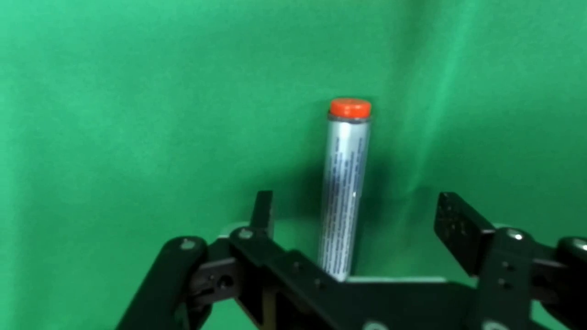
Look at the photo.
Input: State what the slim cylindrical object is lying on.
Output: It is lying on a green cloth-like surface.
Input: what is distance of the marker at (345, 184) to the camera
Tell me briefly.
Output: I'd say 147 mm.
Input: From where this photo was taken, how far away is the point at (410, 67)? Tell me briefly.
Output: Looks like 146 mm.
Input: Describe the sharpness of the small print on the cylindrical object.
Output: Slightly blurry, not clearly readable
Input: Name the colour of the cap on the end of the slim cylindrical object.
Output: Orange-red
